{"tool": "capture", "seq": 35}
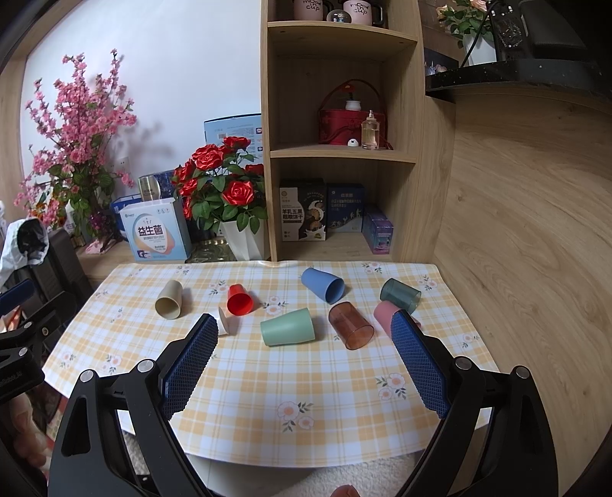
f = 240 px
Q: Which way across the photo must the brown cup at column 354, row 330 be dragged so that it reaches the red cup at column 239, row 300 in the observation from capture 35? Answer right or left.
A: left
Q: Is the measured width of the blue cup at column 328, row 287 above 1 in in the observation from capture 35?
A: yes
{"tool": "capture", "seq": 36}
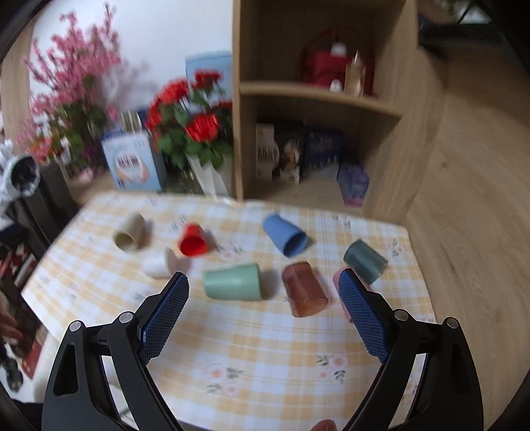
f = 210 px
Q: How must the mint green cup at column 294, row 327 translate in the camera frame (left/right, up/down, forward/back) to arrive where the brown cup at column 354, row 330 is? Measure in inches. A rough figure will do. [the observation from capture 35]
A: 5 in to the right, then 0 in down, then 1 in back
